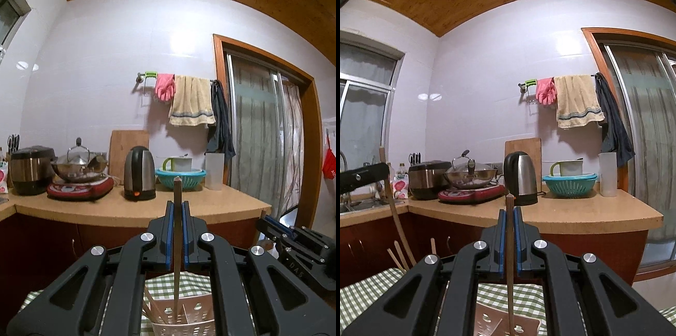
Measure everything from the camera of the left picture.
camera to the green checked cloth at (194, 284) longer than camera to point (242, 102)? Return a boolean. False
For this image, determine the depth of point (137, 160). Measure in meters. 0.627 m.
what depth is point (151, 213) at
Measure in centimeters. 53.8 cm.
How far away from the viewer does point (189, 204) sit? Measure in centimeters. 64.0 cm.
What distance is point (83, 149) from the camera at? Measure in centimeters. 64.1 cm.
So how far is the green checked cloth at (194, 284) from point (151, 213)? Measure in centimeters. 29.5 cm.
